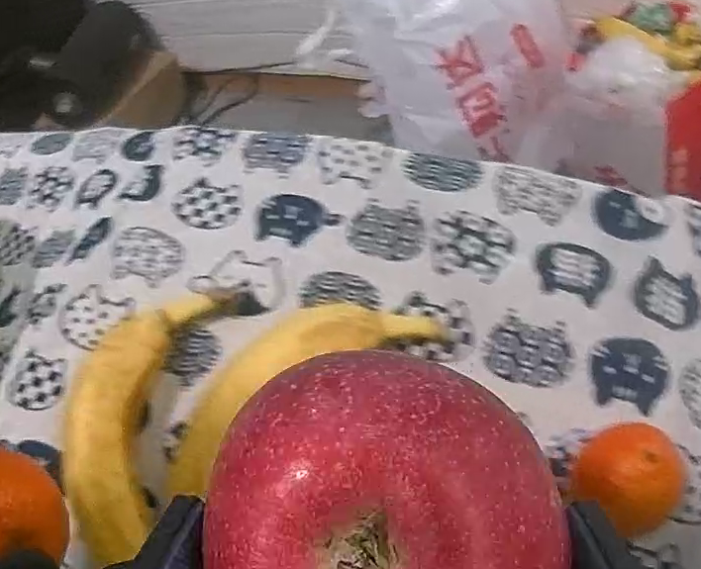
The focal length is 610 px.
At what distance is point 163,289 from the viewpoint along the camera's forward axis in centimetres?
31.9

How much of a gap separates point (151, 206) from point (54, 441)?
0.482ft

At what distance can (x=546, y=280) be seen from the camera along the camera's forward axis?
286 millimetres

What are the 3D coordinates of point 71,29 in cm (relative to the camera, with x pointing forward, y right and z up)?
(95.6, -50.2, 47.2)

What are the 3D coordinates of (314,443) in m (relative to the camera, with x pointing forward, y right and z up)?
(0.089, -0.006, -0.024)

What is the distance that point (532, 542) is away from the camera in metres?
0.081

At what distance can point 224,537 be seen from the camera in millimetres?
90

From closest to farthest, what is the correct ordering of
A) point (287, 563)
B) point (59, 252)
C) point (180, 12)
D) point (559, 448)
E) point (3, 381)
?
1. point (287, 563)
2. point (559, 448)
3. point (3, 381)
4. point (59, 252)
5. point (180, 12)

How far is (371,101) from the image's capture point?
801 millimetres

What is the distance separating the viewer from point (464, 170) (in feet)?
1.039

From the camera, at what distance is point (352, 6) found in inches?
27.43

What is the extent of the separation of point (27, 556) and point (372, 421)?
11.4cm

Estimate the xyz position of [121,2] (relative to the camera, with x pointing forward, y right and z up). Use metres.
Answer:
(0.954, -0.408, 0.510)

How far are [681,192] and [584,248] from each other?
1.375 feet

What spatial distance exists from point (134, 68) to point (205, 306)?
0.828m

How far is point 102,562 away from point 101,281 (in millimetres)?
156

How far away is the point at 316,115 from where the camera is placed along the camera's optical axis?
3.221ft

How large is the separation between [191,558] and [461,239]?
0.232m

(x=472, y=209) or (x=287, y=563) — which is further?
(x=472, y=209)

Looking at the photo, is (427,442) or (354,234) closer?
(427,442)

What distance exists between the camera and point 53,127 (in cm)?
94.8

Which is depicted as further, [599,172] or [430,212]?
[599,172]

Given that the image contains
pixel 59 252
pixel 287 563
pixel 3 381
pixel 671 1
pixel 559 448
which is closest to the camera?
pixel 287 563
